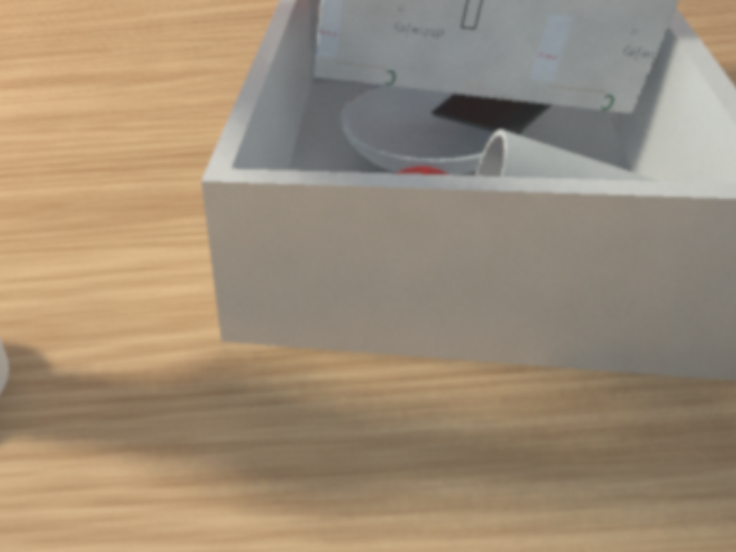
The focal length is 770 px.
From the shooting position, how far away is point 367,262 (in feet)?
1.446

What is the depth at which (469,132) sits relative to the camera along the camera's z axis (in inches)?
27.06

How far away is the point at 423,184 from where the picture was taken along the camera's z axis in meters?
0.412

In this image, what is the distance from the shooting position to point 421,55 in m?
0.577

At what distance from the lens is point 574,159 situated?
493 millimetres

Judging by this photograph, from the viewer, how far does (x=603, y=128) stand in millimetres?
708

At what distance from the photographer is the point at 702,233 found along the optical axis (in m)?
0.418

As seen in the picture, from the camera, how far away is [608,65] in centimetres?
57.7

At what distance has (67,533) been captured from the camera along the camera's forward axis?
374 millimetres
